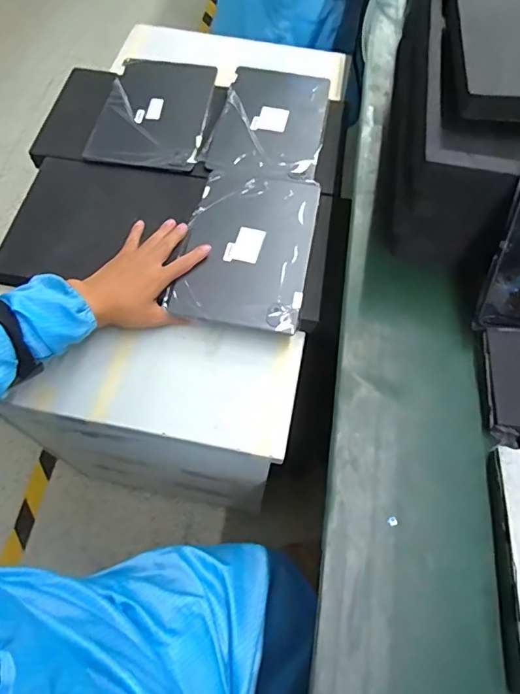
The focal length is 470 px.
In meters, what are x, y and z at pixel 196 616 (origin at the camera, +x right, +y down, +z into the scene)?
(-0.068, 0.292, 0.507)

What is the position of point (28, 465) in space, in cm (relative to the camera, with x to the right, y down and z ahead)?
(-53.6, 27.5, 108.2)

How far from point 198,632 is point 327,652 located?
0.594 ft

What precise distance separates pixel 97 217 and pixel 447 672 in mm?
638

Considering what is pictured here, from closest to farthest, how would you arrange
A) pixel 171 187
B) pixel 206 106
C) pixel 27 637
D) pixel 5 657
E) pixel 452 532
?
pixel 5 657, pixel 27 637, pixel 452 532, pixel 171 187, pixel 206 106

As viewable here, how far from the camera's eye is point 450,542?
1.304 feet

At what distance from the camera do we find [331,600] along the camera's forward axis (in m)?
0.387

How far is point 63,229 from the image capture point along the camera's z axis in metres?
0.644

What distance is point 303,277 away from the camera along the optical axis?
0.619 meters

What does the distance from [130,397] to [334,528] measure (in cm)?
30.1

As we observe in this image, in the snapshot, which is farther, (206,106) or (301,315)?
(206,106)

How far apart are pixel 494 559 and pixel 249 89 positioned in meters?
0.753

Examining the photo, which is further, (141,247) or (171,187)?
(171,187)

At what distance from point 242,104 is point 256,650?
0.765 meters

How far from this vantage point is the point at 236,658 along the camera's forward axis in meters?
0.495

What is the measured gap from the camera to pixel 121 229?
63.7 centimetres

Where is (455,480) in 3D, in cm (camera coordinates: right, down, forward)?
(17.4, 11.9, 41.8)

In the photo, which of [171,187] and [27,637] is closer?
[27,637]

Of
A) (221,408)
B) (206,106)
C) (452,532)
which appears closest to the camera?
(452,532)

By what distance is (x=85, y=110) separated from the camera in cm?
74.7

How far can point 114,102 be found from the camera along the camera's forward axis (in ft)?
2.493

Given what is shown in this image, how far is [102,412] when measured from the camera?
570 millimetres

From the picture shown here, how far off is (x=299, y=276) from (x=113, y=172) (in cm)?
32.4
